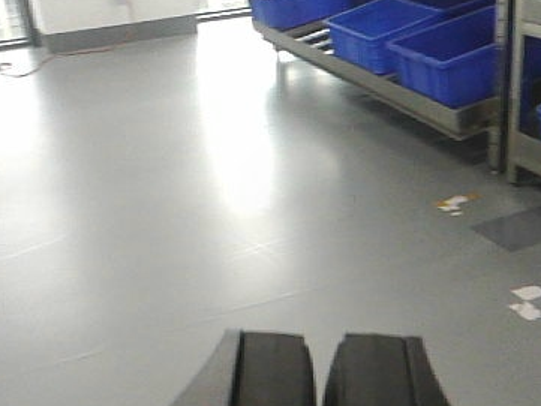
The depth of point (387, 348) is 0.1 meters.
Of point (144, 246) and point (242, 402), the one with the larger depth is point (144, 246).
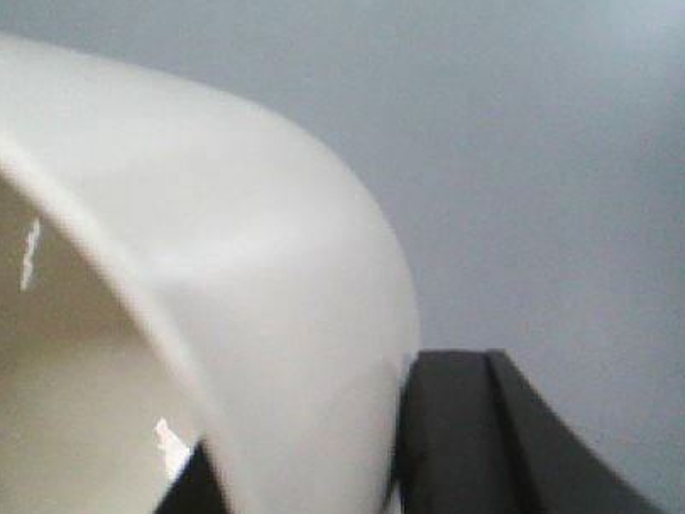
The depth of point (454, 19) is 1.5 meters.
Of point (31, 367) and point (542, 70), the one with the larger depth is point (542, 70).
